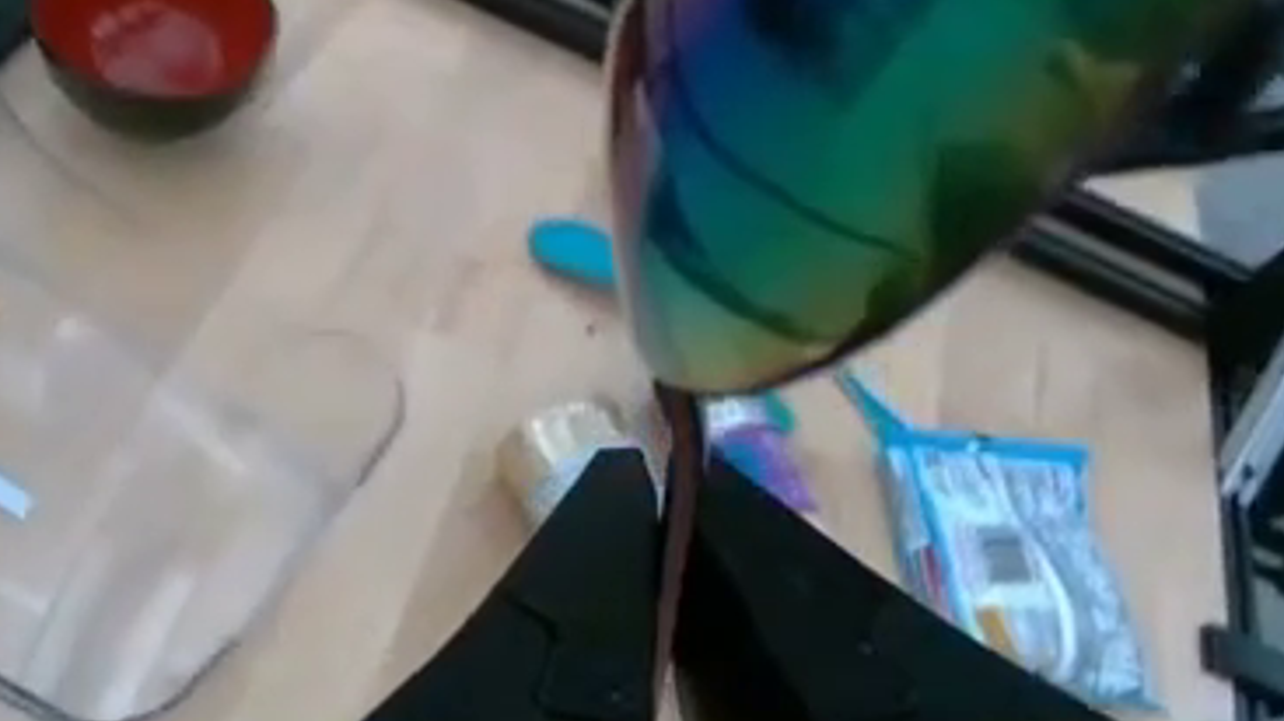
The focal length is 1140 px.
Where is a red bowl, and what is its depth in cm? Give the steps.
Location: (152, 8)
Endpoints: (33, 33), (274, 33)
Span in pixels = 274 - 33 = 241 px
Actual span ≈ 11.1 cm
Depth = focal length * actual span / span in pixels = 1140 * 11.1 / 241 = 52.5 cm
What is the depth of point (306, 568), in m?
0.483
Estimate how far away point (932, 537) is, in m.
0.560
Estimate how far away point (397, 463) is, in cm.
52.2
